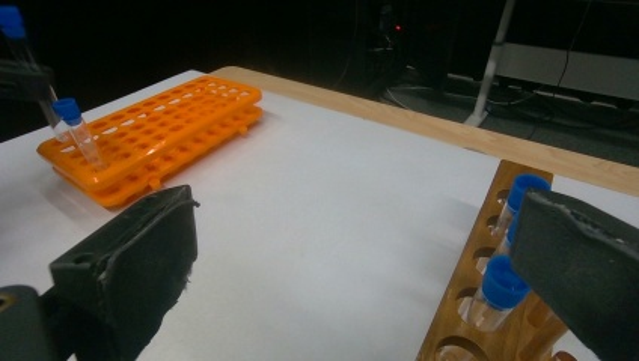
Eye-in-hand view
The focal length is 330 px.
### Compute the depth of the spot at (x=58, y=119) in camera coordinates. Answer in a sentence.
Its depth is about 29.8 cm.

### Please give distance of the spot at (x=202, y=187) from the spot at (x=58, y=119). Answer in a sentence.
My estimate is 14.4 cm.

### Could you estimate how much farther the spot at (x=148, y=74) is from the camera than the spot at (x=47, y=152)? Tell me briefly.
86.2 cm.

